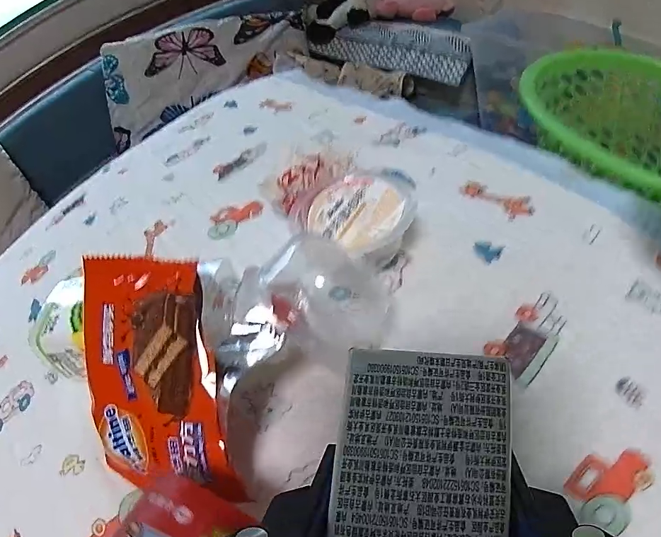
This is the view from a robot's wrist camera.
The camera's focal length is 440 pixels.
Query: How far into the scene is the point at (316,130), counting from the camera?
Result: approximately 39.5 cm
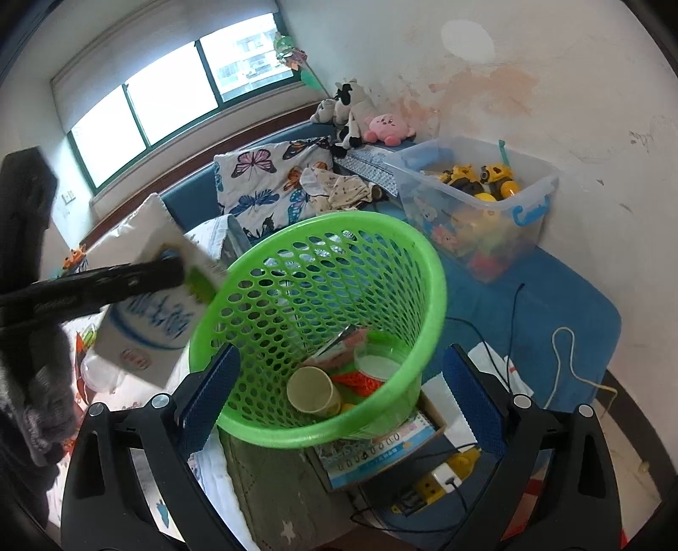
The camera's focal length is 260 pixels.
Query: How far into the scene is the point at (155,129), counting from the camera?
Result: approximately 146.7 cm
